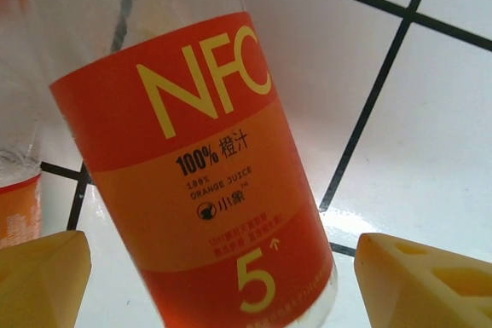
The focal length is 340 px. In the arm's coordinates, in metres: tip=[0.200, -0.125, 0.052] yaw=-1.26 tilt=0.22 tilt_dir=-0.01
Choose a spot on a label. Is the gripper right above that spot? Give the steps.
Label: at (176, 117)
Spot straight below the gripper: (222, 248)
Gap right in the image ~ -0.011 m
Gap up in the image ~ 0.040 m
Image right, in the arm's axes = (cos(yaw), sin(yaw)) = (cos(-1.26), sin(-1.26)) = (0.306, -0.952)
Image up, in the arm's axes = (-sin(yaw), cos(yaw)) = (0.952, 0.306)
Move = gap right * image right + gap up * image up = -0.011 * (0.306, -0.952) + 0.040 * (0.952, 0.306) = (0.035, 0.023) m
New position = tip + move = (0.200, -0.125) + (0.035, 0.023) = (0.235, -0.102) m
Distance to move = sqrt(0.035**2 + 0.023**2) = 0.042 m
Lined up (within 0.02 m)? 0.042 >= 0.02, so no
